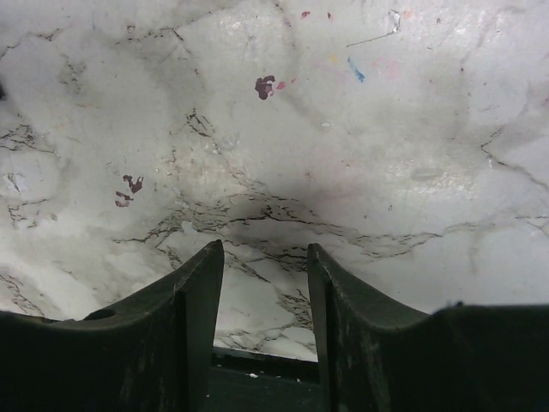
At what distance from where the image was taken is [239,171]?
0.15 m

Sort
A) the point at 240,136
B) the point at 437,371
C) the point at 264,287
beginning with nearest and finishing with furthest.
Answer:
the point at 437,371 < the point at 240,136 < the point at 264,287

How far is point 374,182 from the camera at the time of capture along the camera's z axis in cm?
14.3

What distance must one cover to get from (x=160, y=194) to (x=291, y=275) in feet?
0.24

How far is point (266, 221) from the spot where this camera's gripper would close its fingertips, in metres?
0.02

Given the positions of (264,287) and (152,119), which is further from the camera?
(264,287)

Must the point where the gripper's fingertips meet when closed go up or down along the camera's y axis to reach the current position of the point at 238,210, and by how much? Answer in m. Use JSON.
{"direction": "up", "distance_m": 0.018}

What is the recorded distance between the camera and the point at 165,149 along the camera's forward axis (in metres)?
0.15

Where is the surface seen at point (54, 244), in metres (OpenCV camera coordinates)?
(-0.124, 0.020, 0.184)

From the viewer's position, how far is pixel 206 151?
0.494 ft

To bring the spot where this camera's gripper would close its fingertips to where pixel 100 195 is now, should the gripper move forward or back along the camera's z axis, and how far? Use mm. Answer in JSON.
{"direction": "forward", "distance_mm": 19}

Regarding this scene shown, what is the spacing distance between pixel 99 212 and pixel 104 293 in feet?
0.17

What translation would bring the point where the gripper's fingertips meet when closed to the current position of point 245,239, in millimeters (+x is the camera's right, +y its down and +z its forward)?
(-9, -5, 14)

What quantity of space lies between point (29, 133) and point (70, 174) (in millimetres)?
27

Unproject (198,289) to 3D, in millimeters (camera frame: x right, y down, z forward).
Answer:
(-25, 25, 105)

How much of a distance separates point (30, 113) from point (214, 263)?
0.12 metres

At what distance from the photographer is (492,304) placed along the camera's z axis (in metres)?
0.15

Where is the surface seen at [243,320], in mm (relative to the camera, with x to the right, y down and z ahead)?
(-18, 60, 181)

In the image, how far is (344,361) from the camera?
0.227ft

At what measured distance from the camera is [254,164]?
149 millimetres

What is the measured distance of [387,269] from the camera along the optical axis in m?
0.16

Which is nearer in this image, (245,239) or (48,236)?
(245,239)

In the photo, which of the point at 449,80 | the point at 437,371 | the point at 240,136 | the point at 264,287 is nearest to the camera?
the point at 437,371

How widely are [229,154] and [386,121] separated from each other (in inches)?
2.65

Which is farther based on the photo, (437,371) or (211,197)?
(211,197)

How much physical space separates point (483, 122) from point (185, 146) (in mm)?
123

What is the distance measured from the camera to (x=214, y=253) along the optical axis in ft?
0.44
